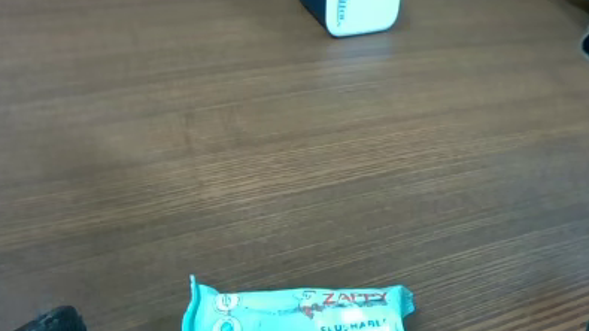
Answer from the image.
Along the optical axis, point 468,123 is offset behind point 378,269 by 11.4 cm.
Point 458,88 sits 44.6 cm from the camera.
The distance between the lens and point 318,143 is 37.3 cm.
Measured in 3D, the distance from point 72,85 to point 66,140 is 6.9 cm.
Point 72,85 sits 40.4 cm from the camera.
The estimated depth of point 462,169 from the camera is 36.5 cm.
